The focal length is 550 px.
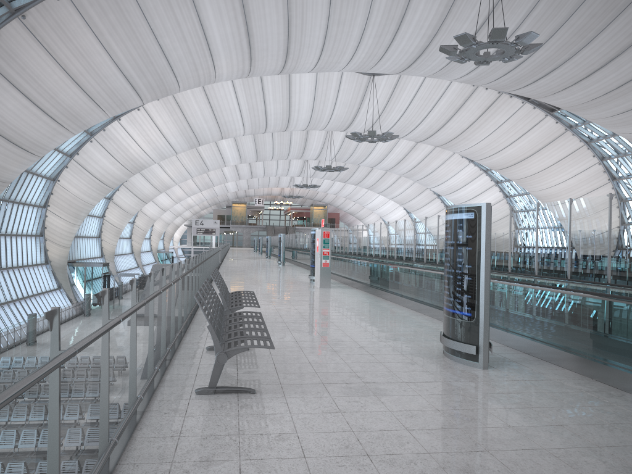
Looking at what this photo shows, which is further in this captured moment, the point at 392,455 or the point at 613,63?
the point at 613,63

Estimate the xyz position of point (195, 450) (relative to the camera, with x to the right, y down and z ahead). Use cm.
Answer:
(-79, 140, 360)

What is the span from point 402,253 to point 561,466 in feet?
47.2

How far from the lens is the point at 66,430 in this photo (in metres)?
2.70

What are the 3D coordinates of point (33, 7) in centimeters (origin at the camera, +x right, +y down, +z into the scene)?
(-1125, -913, 2180)

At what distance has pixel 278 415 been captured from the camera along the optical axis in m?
4.36

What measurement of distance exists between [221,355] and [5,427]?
2804 mm

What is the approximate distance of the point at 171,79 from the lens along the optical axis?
2855cm

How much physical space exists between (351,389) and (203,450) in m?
1.94

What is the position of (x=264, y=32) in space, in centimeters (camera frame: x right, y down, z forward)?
(-251, -998, 2669)

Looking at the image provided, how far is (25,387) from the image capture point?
1840mm

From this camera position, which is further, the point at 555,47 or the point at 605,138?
the point at 605,138

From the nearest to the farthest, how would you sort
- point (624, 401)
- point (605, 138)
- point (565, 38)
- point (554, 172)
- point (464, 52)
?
point (624, 401), point (464, 52), point (565, 38), point (605, 138), point (554, 172)

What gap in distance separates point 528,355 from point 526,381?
143 cm

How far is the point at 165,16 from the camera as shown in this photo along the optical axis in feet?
79.4

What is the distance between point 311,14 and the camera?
85.4 feet

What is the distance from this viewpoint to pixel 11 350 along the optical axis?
1.99 m

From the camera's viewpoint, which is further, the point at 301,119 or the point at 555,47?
the point at 301,119

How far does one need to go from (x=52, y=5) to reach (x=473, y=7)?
61.9 feet

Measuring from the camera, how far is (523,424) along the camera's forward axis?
14.0 ft

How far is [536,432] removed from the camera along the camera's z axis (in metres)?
4.11

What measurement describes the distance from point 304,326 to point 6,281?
110ft

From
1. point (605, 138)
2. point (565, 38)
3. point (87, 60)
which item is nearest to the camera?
point (87, 60)
